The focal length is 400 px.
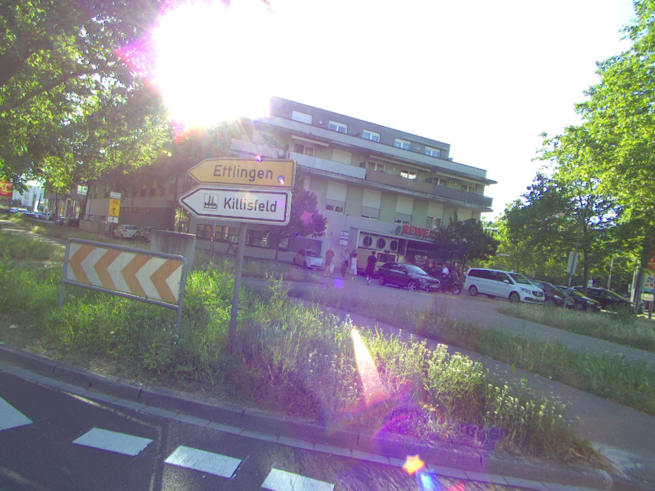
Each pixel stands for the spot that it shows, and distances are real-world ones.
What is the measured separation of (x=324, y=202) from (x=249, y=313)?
31883 millimetres

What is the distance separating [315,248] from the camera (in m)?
37.6

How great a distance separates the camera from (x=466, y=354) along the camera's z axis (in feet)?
23.7

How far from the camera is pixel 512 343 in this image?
25.1 ft

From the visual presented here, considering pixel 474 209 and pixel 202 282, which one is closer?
pixel 202 282

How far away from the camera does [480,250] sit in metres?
36.8

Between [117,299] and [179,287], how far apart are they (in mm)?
1597

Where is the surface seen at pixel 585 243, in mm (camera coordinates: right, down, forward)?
(16649, -130, 27132)

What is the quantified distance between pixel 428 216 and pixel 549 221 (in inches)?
514

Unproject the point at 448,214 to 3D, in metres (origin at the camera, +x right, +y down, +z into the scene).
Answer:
(12.65, -3.16, 43.52)

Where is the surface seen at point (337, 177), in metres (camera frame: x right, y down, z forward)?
(0.80, -5.88, 36.45)

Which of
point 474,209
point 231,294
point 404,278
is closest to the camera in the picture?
point 231,294

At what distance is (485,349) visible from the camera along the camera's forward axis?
7591 mm

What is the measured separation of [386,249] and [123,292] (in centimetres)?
3552

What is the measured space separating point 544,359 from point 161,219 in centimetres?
4567

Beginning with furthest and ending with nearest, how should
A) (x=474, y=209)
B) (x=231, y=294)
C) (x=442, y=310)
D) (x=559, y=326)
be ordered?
(x=474, y=209) > (x=559, y=326) > (x=442, y=310) > (x=231, y=294)

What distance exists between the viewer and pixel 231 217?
4.86 m

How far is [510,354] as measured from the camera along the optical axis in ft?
24.2

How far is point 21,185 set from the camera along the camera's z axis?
1505 inches

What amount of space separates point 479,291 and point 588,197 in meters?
9.81

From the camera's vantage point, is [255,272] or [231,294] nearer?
[231,294]

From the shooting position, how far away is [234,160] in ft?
95.3

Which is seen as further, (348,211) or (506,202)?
(506,202)
